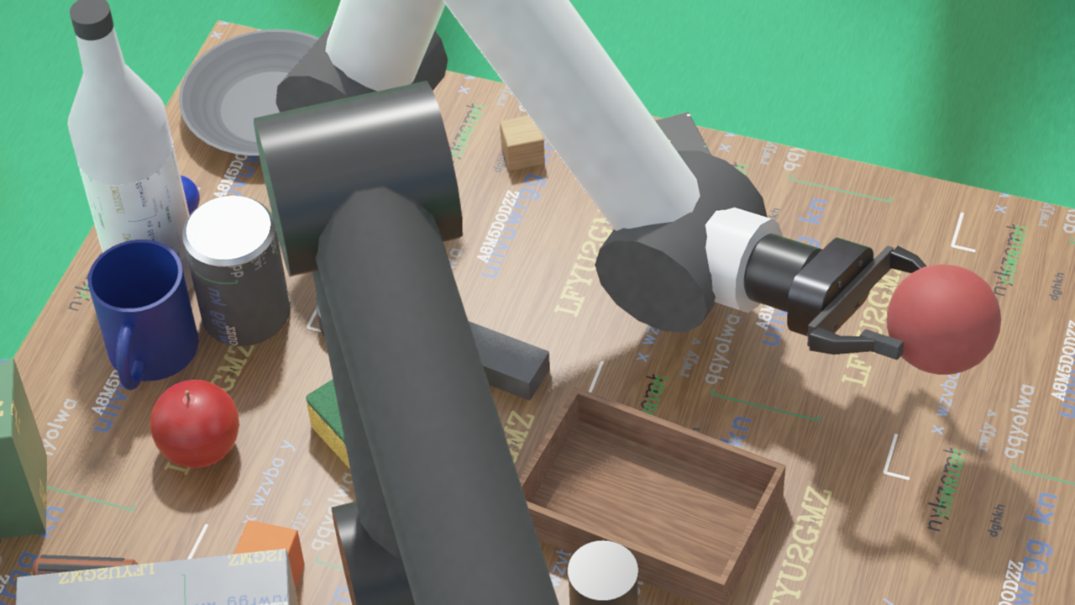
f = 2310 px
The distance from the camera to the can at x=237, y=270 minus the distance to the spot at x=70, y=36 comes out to -3.9 feet.
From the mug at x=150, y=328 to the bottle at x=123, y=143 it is 0.5 feet.
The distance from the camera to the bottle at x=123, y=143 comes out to 5.8 feet.
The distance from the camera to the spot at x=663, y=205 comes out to 5.8 feet.
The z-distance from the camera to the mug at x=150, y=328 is 6.0 feet.
